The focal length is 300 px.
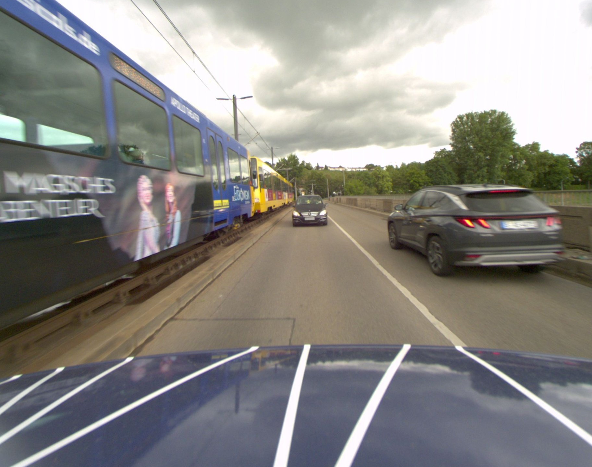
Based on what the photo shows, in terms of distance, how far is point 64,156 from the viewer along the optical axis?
3.47 metres

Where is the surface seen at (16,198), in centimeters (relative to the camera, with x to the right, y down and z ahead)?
(-233, -31, 254)

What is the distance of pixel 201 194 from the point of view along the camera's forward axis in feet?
21.8

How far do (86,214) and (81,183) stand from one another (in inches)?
13.4

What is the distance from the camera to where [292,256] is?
8.26 meters

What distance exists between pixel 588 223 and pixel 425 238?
2.35 metres

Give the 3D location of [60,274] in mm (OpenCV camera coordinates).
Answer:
(-2246, 370, 2991)

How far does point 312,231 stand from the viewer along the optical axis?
43.1ft

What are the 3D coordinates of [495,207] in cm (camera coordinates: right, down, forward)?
(273, -36, 390)

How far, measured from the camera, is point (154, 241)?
188 inches

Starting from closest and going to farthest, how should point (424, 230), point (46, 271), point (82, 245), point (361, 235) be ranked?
point (46, 271), point (82, 245), point (424, 230), point (361, 235)

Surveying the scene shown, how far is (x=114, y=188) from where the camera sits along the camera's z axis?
12.3ft

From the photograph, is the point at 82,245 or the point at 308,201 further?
the point at 308,201

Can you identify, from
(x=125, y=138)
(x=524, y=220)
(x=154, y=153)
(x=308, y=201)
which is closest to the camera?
(x=524, y=220)

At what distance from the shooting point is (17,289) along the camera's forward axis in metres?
2.57

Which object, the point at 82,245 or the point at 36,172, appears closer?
the point at 36,172

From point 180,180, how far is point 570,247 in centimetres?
600

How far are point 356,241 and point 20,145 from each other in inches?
335

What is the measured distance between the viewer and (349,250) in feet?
27.9

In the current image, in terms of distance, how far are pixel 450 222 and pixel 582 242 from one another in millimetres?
1622

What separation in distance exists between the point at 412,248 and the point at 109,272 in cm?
548

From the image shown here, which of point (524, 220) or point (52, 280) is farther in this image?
point (524, 220)

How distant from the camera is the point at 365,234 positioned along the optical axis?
11.7m
